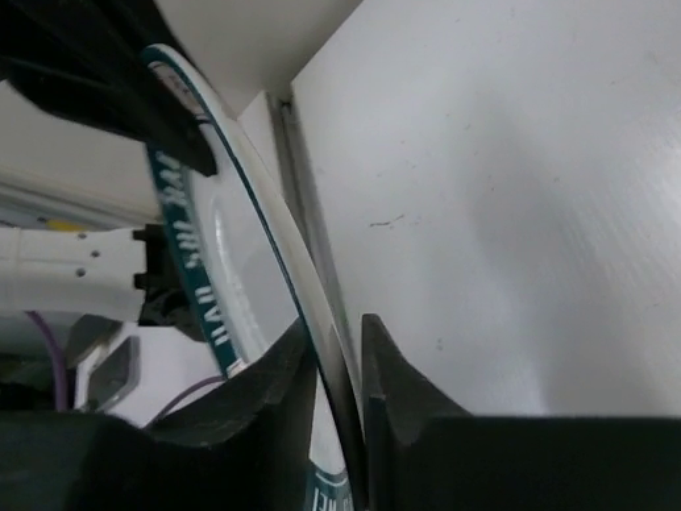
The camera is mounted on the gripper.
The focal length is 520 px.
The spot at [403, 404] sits 8.1 cm from the camera.
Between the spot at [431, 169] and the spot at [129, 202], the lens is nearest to the spot at [431, 169].
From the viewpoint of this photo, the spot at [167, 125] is 17.4 cm away.
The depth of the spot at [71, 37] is 15.6 cm.
